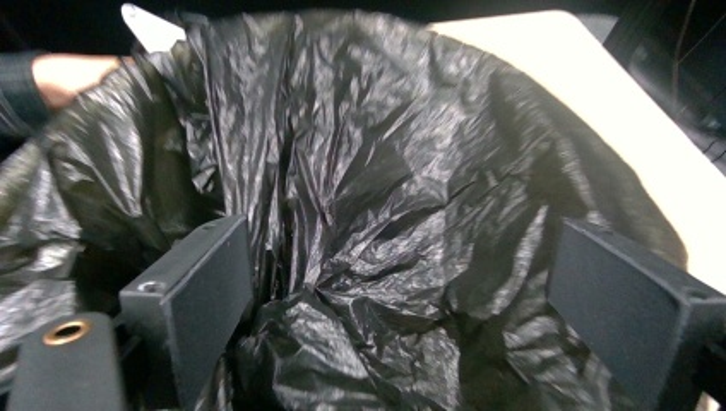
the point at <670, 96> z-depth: 139.5 cm
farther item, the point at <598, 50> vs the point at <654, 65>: the point at <654, 65>
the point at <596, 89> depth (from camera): 45.2 cm
